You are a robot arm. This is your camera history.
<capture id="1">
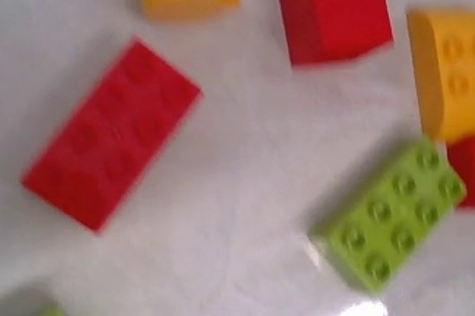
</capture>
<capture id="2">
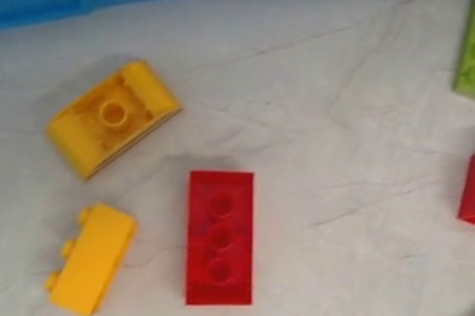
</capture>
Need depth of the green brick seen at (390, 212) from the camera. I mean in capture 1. About 230 mm.
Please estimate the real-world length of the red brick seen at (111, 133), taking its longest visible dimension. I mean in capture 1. Probably 62 mm.
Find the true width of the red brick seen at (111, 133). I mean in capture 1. Just about 30 mm.
